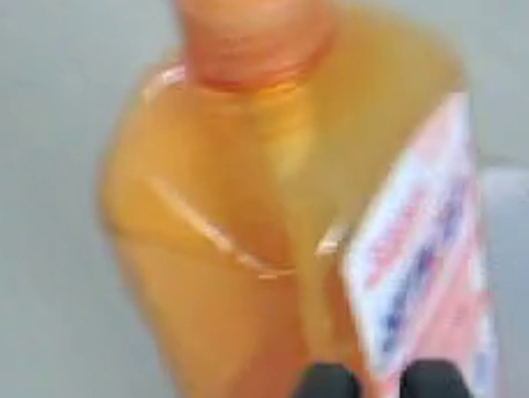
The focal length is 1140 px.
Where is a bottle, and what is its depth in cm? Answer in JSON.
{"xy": [292, 195], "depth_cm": 27.0}
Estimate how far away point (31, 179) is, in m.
0.591
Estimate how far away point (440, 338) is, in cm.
33.1
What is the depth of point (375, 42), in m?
0.292
